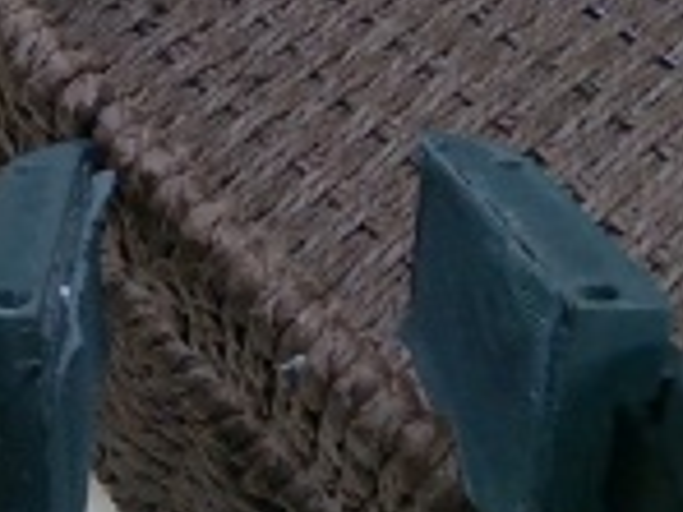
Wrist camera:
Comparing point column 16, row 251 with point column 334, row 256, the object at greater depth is point column 334, row 256.
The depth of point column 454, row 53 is 27.0 cm.
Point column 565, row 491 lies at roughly 8.3 cm from the camera.
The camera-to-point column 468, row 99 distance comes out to 26.3 cm.
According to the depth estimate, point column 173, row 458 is 16.2 cm from the camera.
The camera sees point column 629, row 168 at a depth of 26.1 cm.
